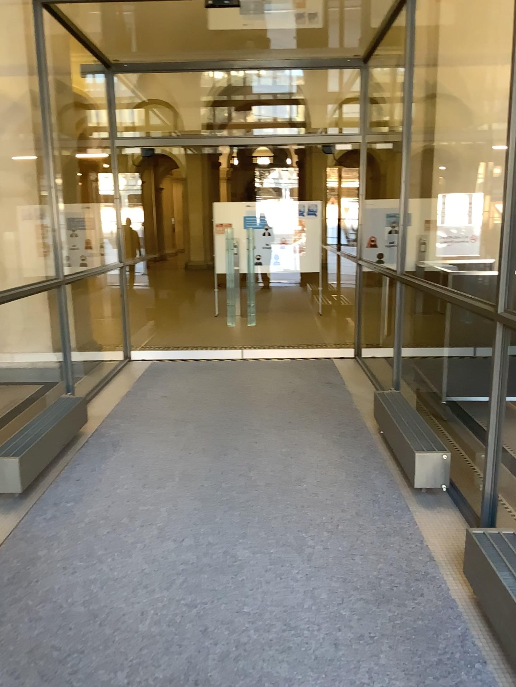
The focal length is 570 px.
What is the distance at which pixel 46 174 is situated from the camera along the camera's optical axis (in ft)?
14.7

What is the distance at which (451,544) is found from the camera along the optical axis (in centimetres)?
273

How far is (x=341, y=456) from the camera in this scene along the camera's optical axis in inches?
151

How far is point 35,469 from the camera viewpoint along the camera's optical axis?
11.2 ft

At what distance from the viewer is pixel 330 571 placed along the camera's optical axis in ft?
8.42

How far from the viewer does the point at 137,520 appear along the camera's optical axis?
119 inches

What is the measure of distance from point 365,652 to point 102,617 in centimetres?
104

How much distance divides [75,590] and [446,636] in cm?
153

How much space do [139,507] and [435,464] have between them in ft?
5.46

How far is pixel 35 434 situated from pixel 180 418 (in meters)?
1.27

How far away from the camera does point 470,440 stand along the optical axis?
131 inches

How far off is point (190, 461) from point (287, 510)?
906mm

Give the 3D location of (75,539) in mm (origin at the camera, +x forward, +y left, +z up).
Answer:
(2855, 910, -1021)

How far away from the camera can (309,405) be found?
4895 millimetres

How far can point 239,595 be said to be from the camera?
2.41m

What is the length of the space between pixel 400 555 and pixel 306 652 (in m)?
0.77

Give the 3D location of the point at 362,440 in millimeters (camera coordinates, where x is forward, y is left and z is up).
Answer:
(4121, -766, -755)

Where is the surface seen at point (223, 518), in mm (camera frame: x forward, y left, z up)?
(3059, 182, -979)
